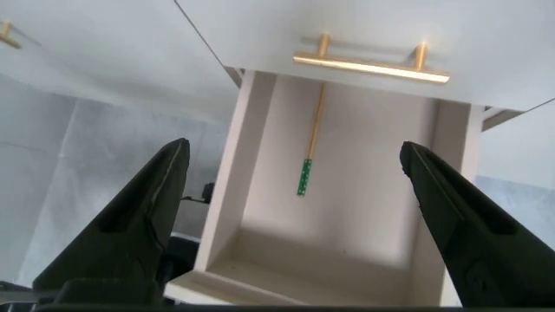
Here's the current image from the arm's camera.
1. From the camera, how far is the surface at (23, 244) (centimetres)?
104.3 cm.
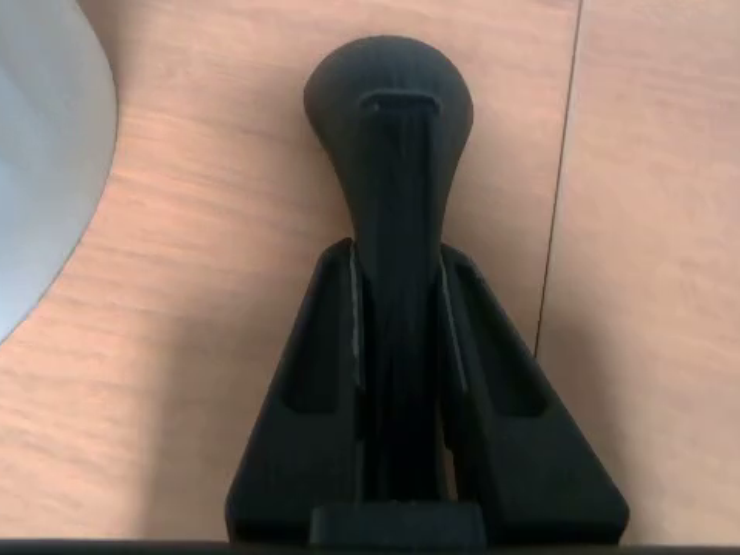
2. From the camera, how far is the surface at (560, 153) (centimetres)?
14.7 cm.
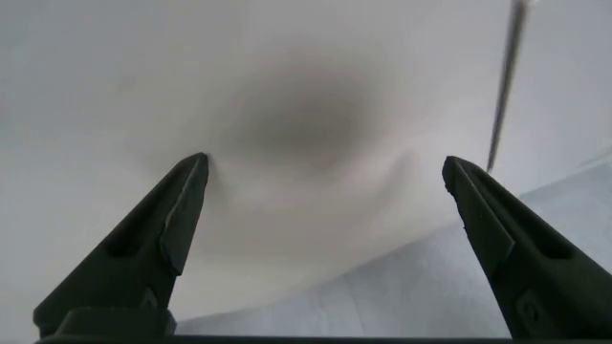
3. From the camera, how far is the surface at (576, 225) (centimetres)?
48.5 cm.
